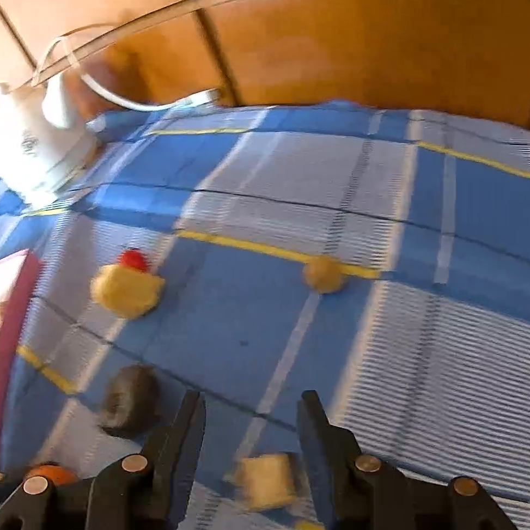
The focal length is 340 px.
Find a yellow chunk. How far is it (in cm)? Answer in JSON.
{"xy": [128, 292], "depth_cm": 22.2}
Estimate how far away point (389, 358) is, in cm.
17.7
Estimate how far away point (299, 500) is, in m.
0.152
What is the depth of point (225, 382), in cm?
19.9
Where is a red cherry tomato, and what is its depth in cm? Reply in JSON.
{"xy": [131, 257], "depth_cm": 25.0}
